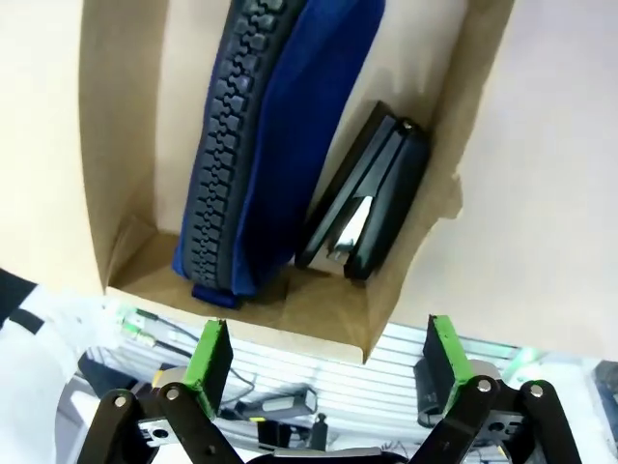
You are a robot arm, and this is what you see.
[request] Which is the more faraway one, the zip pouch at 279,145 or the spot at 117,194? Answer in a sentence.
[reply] The spot at 117,194, it's more distant.
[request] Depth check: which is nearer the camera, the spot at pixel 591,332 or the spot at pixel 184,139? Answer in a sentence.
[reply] It's the spot at pixel 184,139.
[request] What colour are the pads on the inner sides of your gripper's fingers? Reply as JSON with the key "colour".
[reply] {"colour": "green"}
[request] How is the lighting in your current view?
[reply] It is very bright, with the pale surfaces looking washed out.
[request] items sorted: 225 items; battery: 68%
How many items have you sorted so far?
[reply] 225 items
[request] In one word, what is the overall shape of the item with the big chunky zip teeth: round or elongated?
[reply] Elongated
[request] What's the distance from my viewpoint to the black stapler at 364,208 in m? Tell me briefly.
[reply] Maybe 0.204 m.
